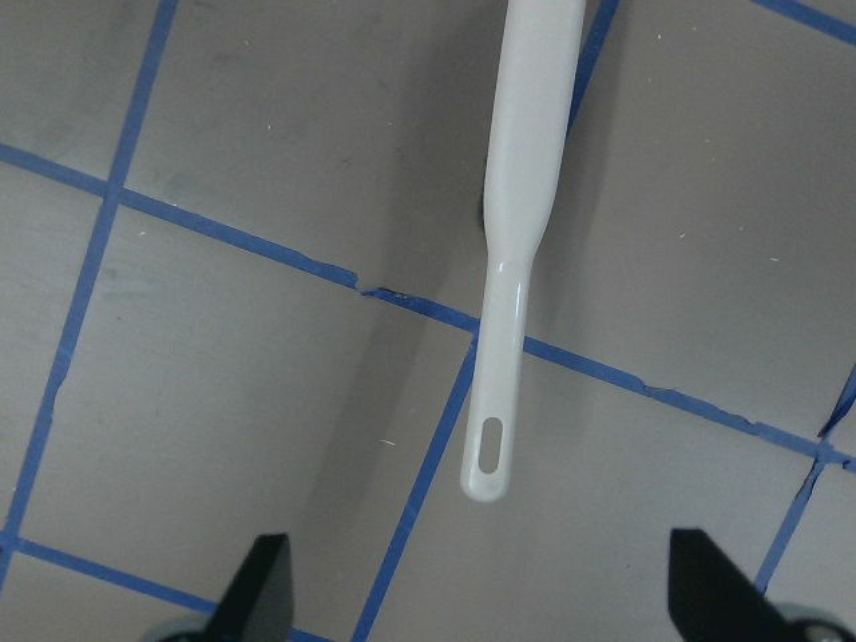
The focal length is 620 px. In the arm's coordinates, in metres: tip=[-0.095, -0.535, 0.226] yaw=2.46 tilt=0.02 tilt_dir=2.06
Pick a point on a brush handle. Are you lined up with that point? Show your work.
Brush handle: at (491, 421)
Where the gripper would land: (444, 376)
Offset right in the image ≈ 0.020 m
Offset up in the image ≈ -0.007 m
Image right, in the arm's axes = (cos(yaw), sin(yaw)) = (cos(2.46), sin(2.46)) = (-0.777, 0.630)
Image up, in the arm's axes = (-sin(yaw), cos(yaw)) = (-0.630, -0.777)
Move = offset right × image right + offset up × image up = 0.020 × (-0.777, 0.630) + (-0.007) × (-0.630, -0.777) = (-0.011, 0.018) m
Goal = tip + move = (-0.095, -0.535) + (-0.011, 0.018) = (-0.106, -0.517) m
Length of the move = √((-0.011)² + 0.018²) = 0.021 m
Lined up (within 0.02 m)? 0.021 ≥ 0.02, so no
